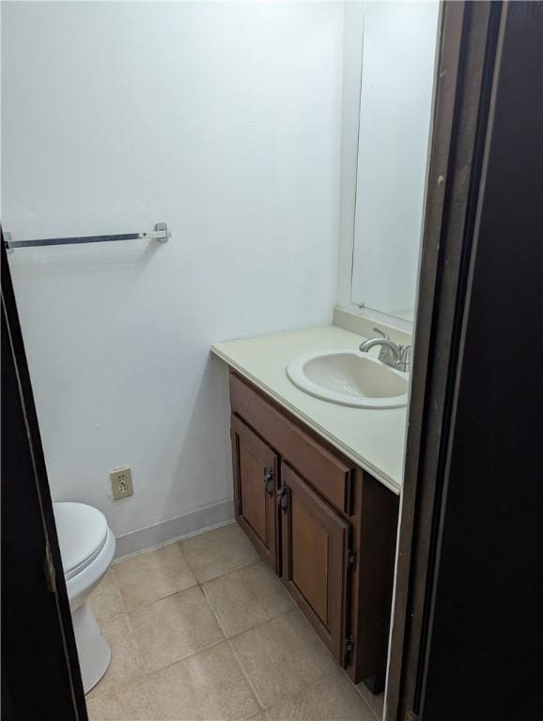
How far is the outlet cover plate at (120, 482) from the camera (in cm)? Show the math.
Edges: (121, 467), (121, 499)
Real size ≈ 11.7 cm
Size in pixels = 499 - 467 = 32 px
Focal length ≈ 510 px
Distance = focal length · real size / size in pixels = 510 · 11.7 / 32 = 186.5 cm
